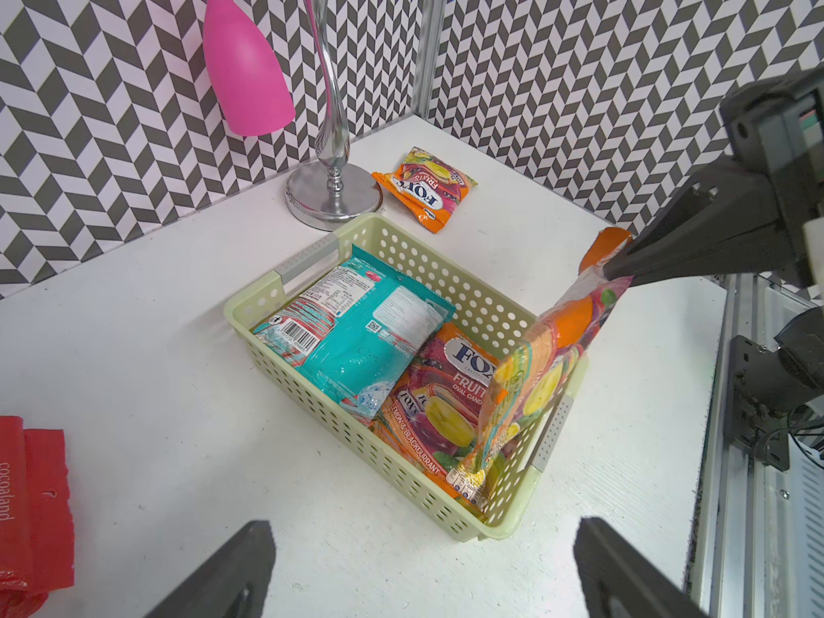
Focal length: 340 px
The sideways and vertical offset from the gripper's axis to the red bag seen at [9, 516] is 10.2in left and 4.6in down.
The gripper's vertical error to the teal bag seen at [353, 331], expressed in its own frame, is 2.8in down.
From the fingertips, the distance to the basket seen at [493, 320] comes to 13.1in.
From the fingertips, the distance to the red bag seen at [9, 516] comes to 11.7in.
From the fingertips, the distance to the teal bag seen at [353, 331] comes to 10.2in.
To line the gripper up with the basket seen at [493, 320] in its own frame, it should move 4.1in right and 3.5in down.
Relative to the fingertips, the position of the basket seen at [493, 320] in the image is higher.
